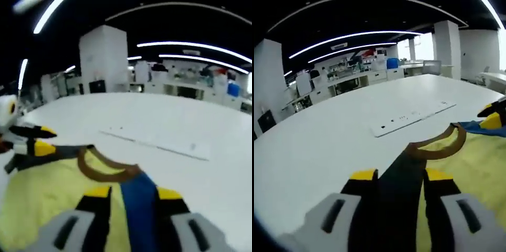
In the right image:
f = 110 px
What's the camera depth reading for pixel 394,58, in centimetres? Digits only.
212.8

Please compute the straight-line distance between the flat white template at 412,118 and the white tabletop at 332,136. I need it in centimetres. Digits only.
23.4

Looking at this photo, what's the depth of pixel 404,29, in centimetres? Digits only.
385.1

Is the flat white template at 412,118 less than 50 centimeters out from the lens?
yes

